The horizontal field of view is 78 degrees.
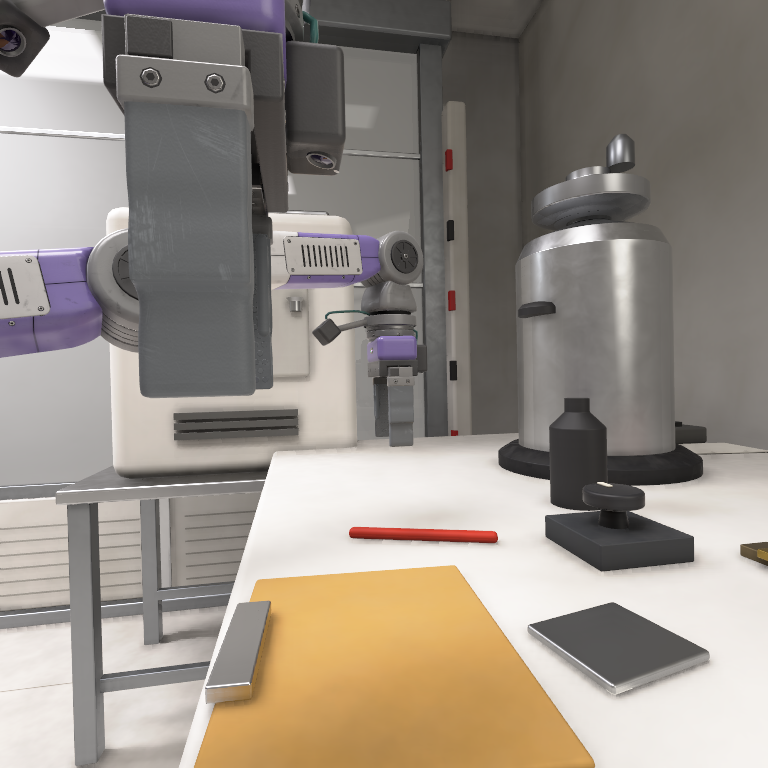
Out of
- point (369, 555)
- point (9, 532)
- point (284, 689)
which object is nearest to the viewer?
point (284, 689)

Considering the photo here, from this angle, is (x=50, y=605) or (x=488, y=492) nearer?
(x=488, y=492)

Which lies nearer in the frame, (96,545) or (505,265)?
(96,545)

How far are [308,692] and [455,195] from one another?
7.844ft

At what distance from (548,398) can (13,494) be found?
2356 mm

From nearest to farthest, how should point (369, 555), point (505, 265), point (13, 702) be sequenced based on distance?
1. point (369, 555)
2. point (13, 702)
3. point (505, 265)

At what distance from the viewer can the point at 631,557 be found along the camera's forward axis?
1.741ft

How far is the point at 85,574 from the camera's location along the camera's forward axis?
133.4 cm

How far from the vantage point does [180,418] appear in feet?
4.600

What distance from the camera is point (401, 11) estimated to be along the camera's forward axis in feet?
7.749

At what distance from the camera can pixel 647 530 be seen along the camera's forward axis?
0.569 meters

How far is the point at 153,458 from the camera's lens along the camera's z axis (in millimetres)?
1411

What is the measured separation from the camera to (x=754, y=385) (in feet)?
4.940

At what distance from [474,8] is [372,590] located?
331.2 cm

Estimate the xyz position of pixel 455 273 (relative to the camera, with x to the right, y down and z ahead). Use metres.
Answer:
(0.357, -0.552, 2.381)

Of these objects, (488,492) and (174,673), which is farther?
(174,673)

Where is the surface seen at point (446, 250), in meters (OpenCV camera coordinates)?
(0.320, -0.683, 2.438)

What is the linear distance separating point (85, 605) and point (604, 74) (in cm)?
287.8

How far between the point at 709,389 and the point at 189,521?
88.48 inches

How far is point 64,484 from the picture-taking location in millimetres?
2183

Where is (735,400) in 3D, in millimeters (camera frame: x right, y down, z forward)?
(1160, 54, 1572)

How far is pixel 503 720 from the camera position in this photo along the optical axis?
0.291 meters

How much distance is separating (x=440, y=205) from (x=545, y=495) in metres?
1.961
